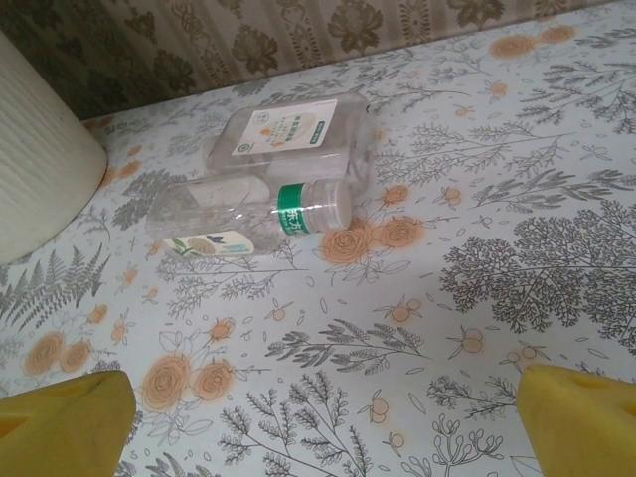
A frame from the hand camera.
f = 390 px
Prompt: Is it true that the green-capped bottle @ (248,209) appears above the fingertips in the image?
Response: yes

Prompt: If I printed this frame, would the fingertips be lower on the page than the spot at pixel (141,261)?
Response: yes

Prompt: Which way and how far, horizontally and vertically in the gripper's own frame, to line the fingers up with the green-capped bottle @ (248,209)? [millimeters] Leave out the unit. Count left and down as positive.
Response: [53, 31]

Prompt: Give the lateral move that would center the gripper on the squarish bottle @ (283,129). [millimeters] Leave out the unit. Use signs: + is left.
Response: 31

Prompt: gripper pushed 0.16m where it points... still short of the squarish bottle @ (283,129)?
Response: yes

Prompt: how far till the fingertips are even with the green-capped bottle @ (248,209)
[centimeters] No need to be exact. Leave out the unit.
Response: 20

